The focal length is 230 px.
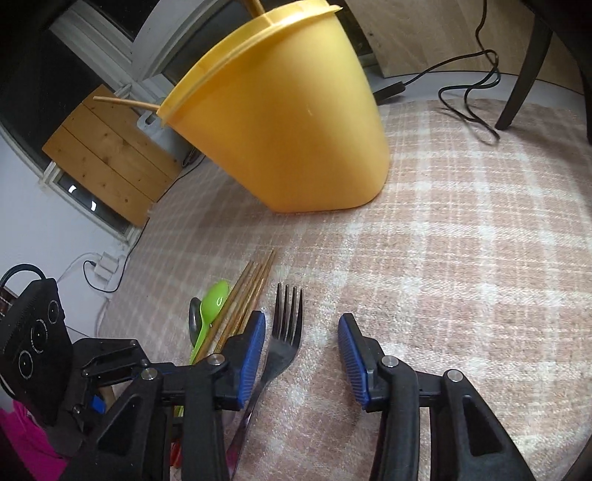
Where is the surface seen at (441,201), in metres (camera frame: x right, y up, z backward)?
(0.099, 0.038, -0.131)

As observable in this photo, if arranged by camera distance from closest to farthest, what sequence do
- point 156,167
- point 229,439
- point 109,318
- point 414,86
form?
point 229,439 → point 414,86 → point 109,318 → point 156,167

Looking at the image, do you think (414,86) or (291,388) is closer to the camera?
(291,388)

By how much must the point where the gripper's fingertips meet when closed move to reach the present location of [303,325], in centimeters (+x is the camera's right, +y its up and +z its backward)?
(0.3, -0.8, -1.4)

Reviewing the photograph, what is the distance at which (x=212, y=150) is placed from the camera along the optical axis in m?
0.14

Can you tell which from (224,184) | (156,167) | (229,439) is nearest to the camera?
(229,439)

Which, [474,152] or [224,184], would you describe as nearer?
[474,152]

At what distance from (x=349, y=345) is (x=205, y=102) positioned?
0.15m

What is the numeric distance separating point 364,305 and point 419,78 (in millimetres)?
341

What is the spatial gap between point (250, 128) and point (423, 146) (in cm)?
14.8

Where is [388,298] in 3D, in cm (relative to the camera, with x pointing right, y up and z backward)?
(5.2, -2.4, -12.3)

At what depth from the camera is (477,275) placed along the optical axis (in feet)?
0.32

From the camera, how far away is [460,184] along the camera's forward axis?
5.02 inches

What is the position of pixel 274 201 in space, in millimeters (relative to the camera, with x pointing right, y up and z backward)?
(-20, 48, -192)

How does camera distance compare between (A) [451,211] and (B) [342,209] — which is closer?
(A) [451,211]

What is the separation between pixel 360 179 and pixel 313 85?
7.3cm

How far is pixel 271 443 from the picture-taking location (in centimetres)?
11.0

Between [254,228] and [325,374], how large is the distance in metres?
0.16

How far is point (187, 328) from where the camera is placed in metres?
0.21

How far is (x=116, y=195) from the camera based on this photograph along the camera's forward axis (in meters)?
0.47

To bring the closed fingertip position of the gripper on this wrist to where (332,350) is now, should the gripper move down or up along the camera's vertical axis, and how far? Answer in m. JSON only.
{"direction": "down", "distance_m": 0.019}

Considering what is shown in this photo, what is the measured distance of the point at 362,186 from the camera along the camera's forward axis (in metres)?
0.15

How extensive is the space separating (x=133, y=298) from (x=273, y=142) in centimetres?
40.3

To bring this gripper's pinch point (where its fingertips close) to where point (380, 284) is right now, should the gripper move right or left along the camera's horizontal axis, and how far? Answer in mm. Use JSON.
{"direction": "right", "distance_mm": 48}

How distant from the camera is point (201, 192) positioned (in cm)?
37.3

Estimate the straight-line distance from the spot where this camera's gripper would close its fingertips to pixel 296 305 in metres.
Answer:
0.03

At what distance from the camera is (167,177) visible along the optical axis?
590 millimetres
